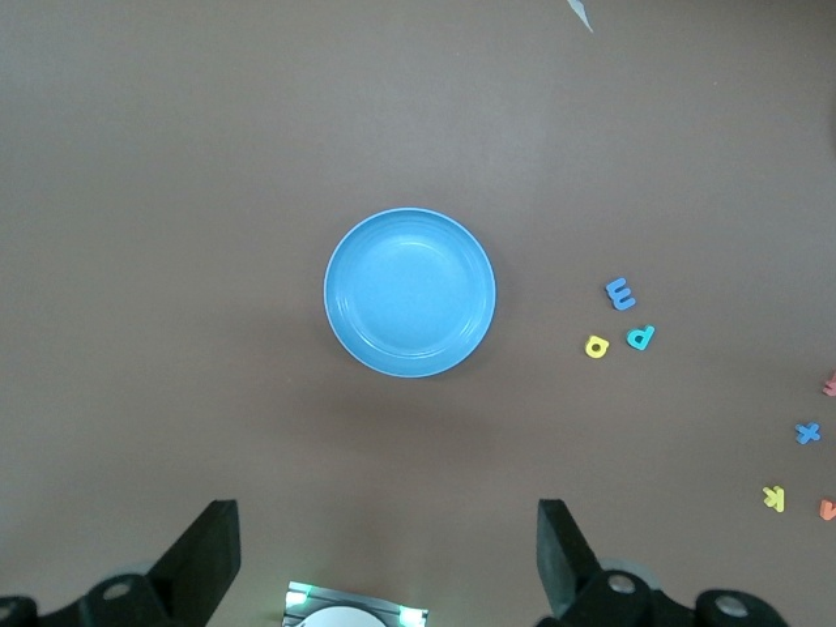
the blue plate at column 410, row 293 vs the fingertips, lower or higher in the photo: higher
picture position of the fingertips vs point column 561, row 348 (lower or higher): lower
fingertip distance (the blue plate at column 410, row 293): 0.45 m
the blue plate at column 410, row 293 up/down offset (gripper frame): up 0.05 m
